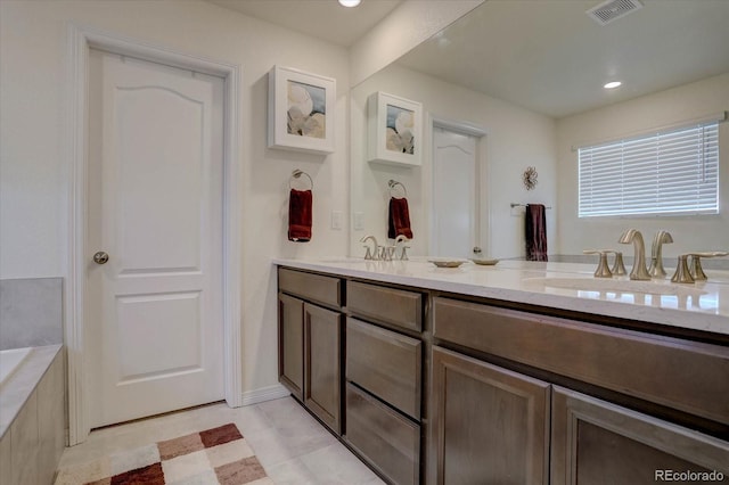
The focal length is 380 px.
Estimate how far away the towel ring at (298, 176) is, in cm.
241.8
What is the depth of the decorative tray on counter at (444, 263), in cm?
169.9
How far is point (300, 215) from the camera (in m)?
2.324
